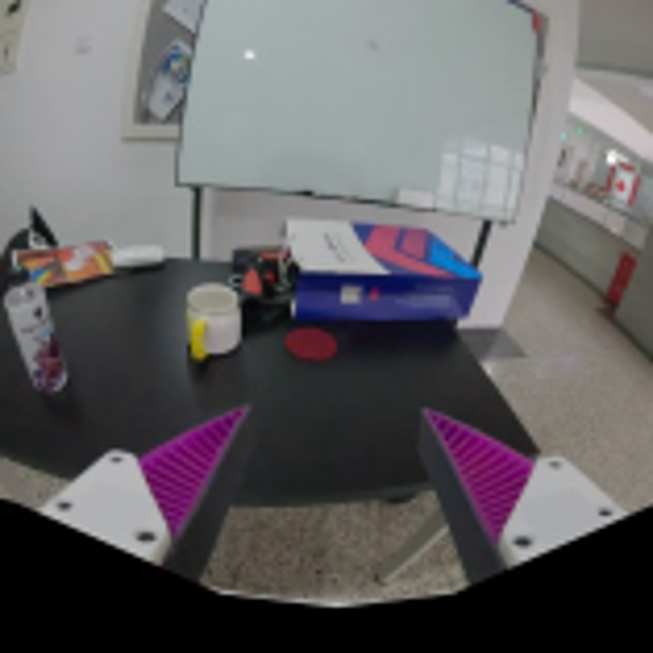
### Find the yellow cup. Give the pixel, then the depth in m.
(x=214, y=322), 0.53 m

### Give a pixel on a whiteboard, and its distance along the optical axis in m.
(x=351, y=72), 0.90 m

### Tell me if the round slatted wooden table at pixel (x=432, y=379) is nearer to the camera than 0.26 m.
Can't see any round slatted wooden table

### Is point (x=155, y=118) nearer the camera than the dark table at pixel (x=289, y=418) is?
No

